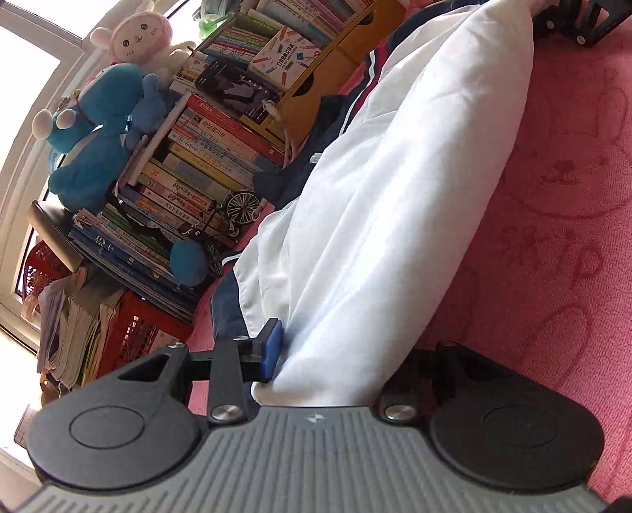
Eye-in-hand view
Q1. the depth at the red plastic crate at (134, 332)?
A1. 43.3 cm

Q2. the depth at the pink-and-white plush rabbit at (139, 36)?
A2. 40.0 cm

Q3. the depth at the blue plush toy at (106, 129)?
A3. 39.6 cm

